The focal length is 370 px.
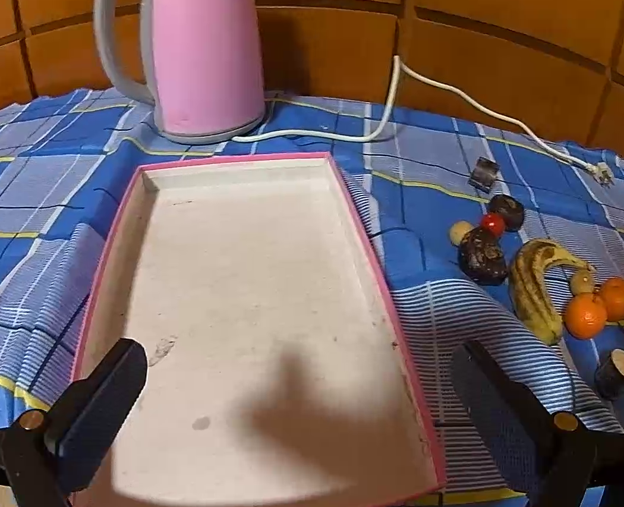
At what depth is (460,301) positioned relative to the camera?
0.779 ft

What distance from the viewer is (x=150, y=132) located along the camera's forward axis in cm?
41.9

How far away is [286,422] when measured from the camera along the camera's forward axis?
19.0cm

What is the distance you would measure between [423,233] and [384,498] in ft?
0.74

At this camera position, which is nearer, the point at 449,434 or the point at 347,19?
the point at 449,434

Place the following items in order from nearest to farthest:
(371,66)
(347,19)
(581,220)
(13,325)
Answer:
1. (13,325)
2. (581,220)
3. (347,19)
4. (371,66)

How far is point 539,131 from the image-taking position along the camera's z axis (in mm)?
525

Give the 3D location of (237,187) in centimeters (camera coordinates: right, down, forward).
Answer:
(-7.2, -6.3, 34.3)

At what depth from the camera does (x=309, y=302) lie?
254 mm

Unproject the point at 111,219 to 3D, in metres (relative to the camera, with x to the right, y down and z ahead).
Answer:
(-0.180, -0.029, 0.291)

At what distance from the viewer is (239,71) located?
37.2 centimetres

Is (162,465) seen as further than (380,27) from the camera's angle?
No

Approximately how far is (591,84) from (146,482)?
0.76m

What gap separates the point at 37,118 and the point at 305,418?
683 millimetres

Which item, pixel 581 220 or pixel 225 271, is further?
pixel 581 220

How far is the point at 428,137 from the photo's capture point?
0.46 meters

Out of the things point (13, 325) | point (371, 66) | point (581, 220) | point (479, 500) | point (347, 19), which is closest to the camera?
point (479, 500)

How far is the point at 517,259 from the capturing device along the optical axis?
0.28m

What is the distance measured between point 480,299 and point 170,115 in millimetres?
374

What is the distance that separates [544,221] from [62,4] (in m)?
0.86

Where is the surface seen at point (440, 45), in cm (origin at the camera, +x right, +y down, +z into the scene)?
(20.1, -31.4, 46.8)

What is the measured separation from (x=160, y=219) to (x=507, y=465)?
31.3cm

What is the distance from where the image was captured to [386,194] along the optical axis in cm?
35.4
